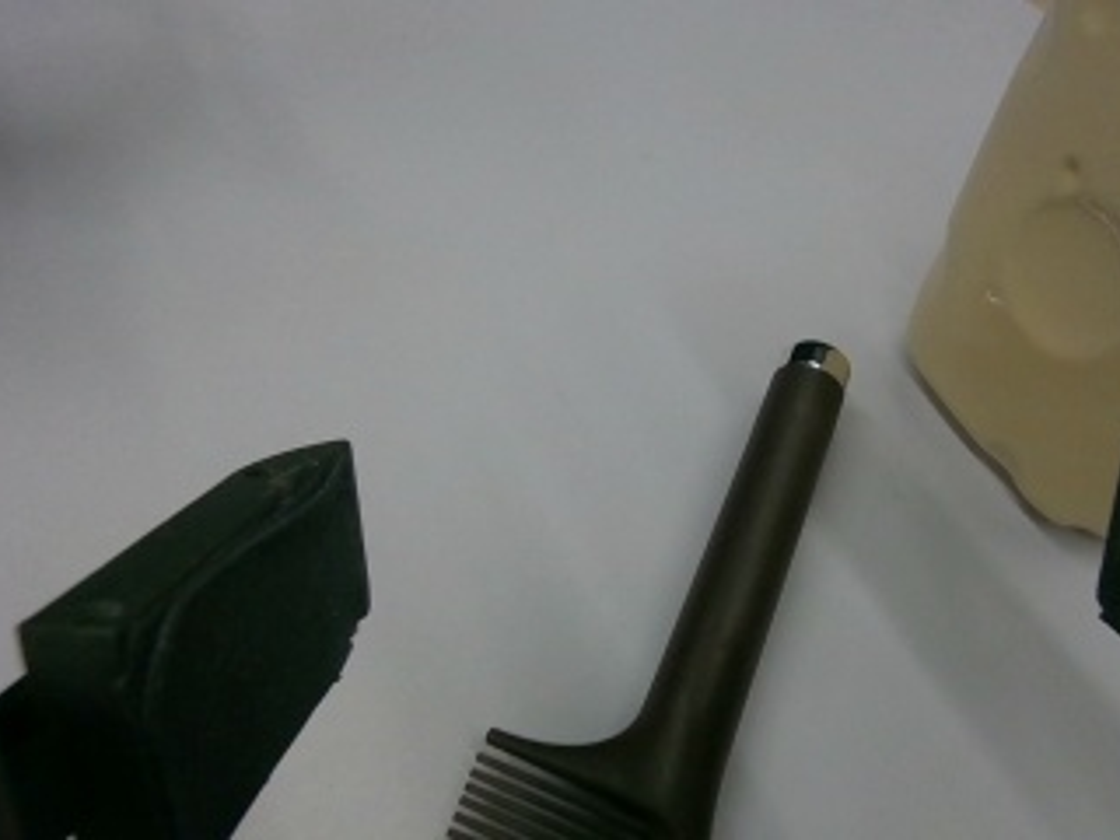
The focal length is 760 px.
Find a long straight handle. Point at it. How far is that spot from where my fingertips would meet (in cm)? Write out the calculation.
Where the fingertips would meet: pixel (727, 463), depth: about 11.2 cm
Long straight handle: pixel (708, 670), depth: about 14.9 cm
Forward = object depth - fingertip depth = 14.9 - 11.2 = 3.7 cm
Right of the fingertips: about -0.1 cm
Down from the fingertips: about 4.3 cm
Straight-line distance = sqrt(forward^2 + right^2 + down^2) = sqrt(3.7^2 + (-0.1)^2 + 4.3^2) = 5.7 cm
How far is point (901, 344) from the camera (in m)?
0.223
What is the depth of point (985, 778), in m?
0.152
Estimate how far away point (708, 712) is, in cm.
14.5
